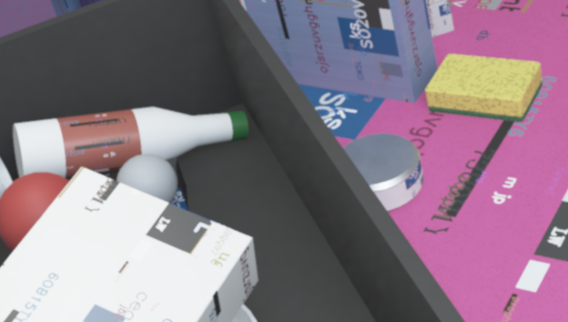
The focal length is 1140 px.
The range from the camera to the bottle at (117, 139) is 44.0 inches.
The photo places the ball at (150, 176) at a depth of 41.1 inches.
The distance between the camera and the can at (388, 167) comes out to 41.4 inches.
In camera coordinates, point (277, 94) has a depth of 38.9 inches.
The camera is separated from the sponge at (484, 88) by 44.3 inches.
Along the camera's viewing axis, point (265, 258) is 41.0 inches out.
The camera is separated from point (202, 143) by 45.9 inches.
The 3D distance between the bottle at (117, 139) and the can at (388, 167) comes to 10.6 inches.
